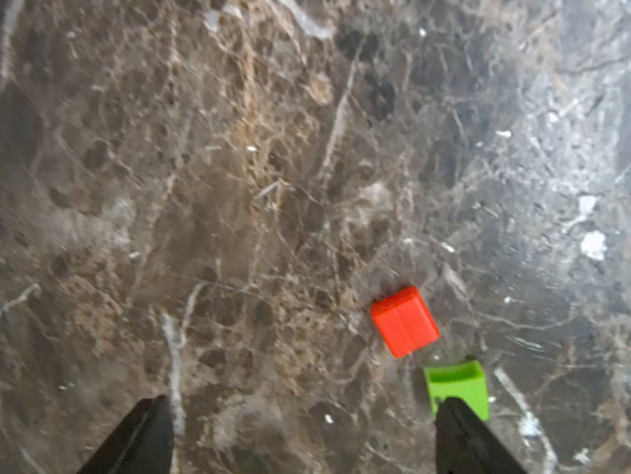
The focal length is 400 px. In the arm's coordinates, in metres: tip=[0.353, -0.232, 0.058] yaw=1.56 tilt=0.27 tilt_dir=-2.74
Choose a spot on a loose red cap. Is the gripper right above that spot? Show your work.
Loose red cap: pixel (406, 322)
Spot straight below the gripper: (315, 315)
Error right in the image ≈ 0.030 m
Error up in the image ≈ 0.002 m
Image right, in the arm's axes = (cos(yaw), sin(yaw)) = (cos(1.56), sin(1.56)) = (0.011, 1.000)
Image up, in the arm's axes = (-sin(yaw), cos(yaw)) = (-1.000, 0.011)
Move = error right × image right + error up × image up = 0.030 × (0.011, 1.000) + 0.002 × (-1.000, 0.011) = (-0.002, 0.030) m
New position = tip + move = (0.353, -0.232) + (-0.002, 0.030) = (0.351, -0.202) m
Distance to move = √((-0.002)² + 0.030²) = 0.030 m
Lined up (within 0.02 m)? 0.030 ≥ 0.02, so no
